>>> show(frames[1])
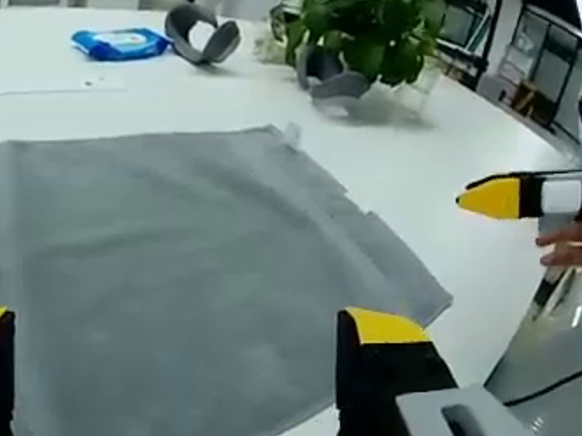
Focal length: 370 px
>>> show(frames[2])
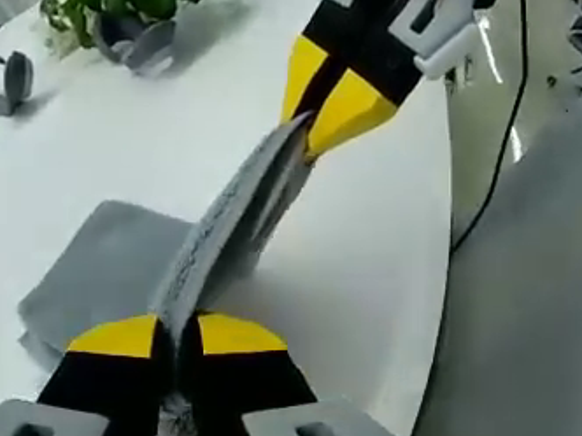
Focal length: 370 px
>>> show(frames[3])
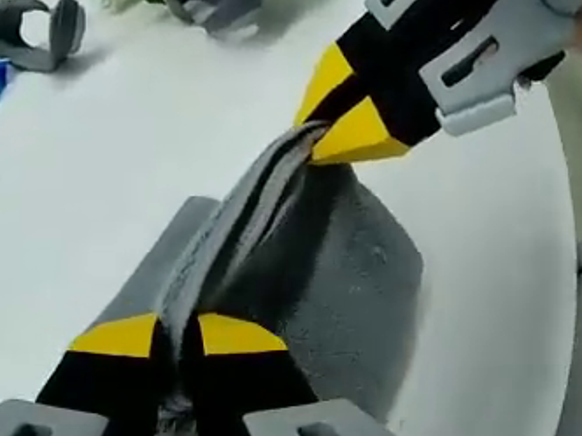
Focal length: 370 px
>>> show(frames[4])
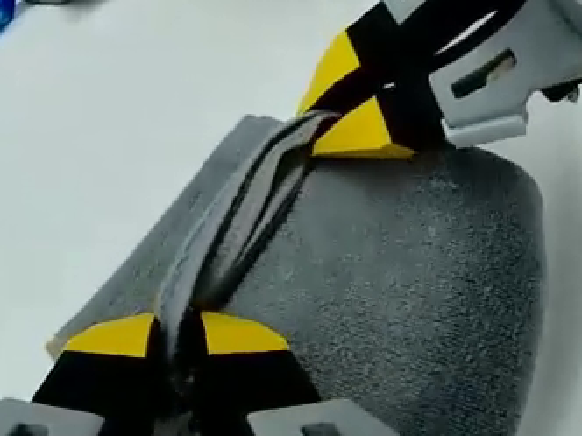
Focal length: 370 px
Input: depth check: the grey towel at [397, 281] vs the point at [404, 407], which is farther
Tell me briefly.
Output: the grey towel at [397, 281]
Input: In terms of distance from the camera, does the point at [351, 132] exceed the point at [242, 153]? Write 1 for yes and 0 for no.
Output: 0
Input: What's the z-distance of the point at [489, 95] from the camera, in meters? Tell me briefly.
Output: Around 0.107 m.
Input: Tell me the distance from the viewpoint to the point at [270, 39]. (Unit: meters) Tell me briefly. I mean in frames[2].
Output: The camera is 0.612 m from the point at [270, 39].
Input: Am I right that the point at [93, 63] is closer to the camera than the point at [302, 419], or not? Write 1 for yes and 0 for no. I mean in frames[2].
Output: 0
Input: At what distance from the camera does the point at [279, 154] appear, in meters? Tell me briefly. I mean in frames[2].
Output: Around 0.157 m.
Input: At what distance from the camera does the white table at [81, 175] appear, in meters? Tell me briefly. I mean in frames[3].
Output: It's roughly 0.307 m from the lens.
